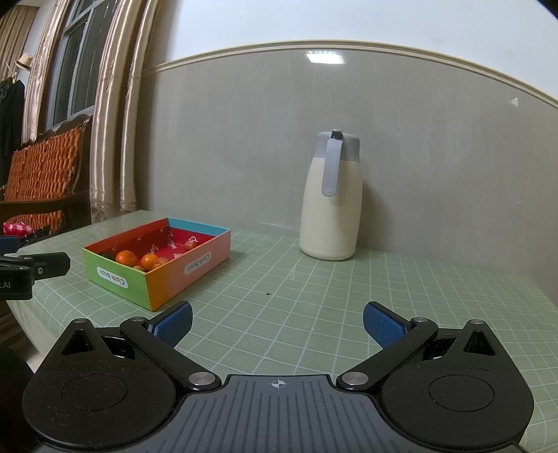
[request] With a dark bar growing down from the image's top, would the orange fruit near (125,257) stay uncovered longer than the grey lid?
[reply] yes
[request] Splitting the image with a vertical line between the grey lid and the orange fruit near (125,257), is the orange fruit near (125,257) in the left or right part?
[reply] left
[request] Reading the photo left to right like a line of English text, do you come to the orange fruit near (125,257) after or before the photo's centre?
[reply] before
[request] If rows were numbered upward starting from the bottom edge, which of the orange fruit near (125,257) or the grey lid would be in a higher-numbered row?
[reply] the grey lid
